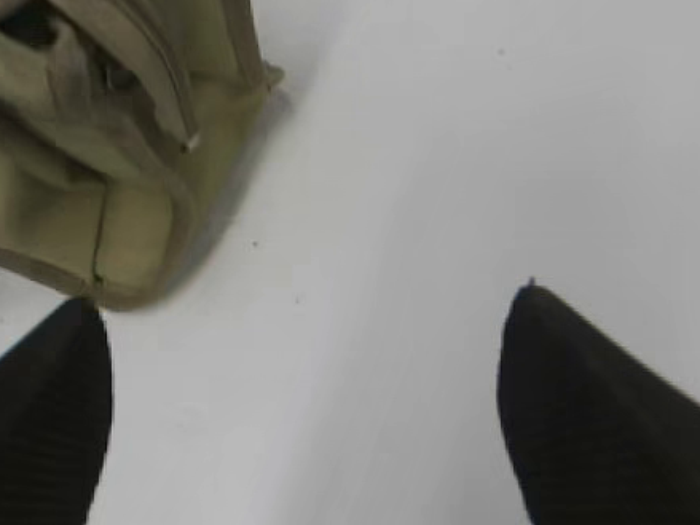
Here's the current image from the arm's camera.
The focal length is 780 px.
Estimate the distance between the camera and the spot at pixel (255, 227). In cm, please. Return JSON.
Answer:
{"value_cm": 41}
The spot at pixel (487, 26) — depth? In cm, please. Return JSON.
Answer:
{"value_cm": 46}
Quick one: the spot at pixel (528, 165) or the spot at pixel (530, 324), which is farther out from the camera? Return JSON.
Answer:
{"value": "spot at pixel (528, 165)"}
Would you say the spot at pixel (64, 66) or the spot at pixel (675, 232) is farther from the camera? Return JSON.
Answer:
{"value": "spot at pixel (675, 232)"}
